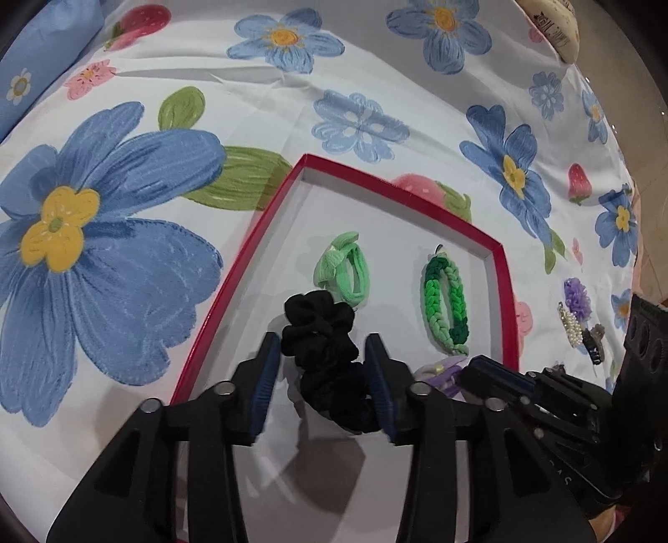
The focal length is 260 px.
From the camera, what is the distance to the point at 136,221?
5.43 inches

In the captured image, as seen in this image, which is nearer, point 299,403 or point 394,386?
point 394,386

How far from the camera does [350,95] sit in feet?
0.817

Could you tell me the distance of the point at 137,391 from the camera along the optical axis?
0.100 meters

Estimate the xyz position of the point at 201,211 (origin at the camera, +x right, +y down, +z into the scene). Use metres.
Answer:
(-0.081, -0.043, 0.157)

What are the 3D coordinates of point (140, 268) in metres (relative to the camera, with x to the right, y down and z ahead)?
(-0.110, -0.004, 0.128)

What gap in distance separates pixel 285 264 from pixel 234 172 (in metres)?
0.085

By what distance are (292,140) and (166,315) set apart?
0.188m

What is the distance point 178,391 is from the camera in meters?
0.097

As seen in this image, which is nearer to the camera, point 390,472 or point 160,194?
point 390,472

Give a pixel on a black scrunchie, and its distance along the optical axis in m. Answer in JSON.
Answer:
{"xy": [326, 355], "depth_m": 0.126}

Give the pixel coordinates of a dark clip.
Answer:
(595, 347)

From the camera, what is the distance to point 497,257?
0.706 feet

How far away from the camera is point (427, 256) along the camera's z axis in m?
0.210

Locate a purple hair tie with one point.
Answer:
[439, 372]

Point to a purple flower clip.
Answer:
[576,297]

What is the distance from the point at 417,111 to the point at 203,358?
0.362m

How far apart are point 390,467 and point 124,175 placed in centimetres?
27.7

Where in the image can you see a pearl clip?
[572,326]

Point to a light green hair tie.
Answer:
(347, 267)

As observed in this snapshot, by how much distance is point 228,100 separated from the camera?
0.681ft

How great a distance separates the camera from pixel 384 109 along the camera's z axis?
10.29 inches

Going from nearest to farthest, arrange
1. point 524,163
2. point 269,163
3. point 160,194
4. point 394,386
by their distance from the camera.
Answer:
point 394,386 < point 160,194 < point 269,163 < point 524,163
